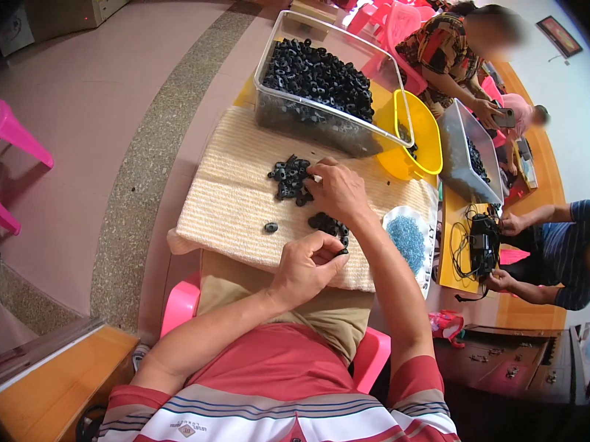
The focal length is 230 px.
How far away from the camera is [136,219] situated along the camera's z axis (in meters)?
0.729

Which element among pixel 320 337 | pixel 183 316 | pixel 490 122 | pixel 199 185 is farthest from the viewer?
pixel 490 122

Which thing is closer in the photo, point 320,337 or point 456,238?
point 320,337

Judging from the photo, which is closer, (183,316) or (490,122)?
(183,316)

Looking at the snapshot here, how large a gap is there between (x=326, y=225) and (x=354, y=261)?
9.4 cm

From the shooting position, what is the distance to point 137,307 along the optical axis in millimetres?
673

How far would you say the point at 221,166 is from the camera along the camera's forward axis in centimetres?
38.4

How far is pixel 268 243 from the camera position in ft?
1.284

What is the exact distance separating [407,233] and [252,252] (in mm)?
334

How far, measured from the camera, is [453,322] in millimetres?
985

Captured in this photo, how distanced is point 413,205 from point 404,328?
335 mm

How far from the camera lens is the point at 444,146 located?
1.936 ft

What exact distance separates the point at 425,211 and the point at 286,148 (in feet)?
1.341

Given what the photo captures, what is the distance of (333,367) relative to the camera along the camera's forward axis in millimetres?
298

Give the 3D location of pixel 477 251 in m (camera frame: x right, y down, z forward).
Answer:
(0.665, 0.107, 0.622)

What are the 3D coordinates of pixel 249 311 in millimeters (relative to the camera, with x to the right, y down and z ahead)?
(-63, 127, 294)

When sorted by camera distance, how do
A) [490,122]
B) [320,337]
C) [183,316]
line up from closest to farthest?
[183,316] < [320,337] < [490,122]

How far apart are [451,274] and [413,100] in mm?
541

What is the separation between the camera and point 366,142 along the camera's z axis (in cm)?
43.6

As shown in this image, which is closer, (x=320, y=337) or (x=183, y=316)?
(x=183, y=316)

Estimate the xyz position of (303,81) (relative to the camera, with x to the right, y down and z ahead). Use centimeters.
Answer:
(2.1, -31.0, 43.5)

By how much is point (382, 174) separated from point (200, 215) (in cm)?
41.0

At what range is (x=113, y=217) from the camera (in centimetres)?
68.8
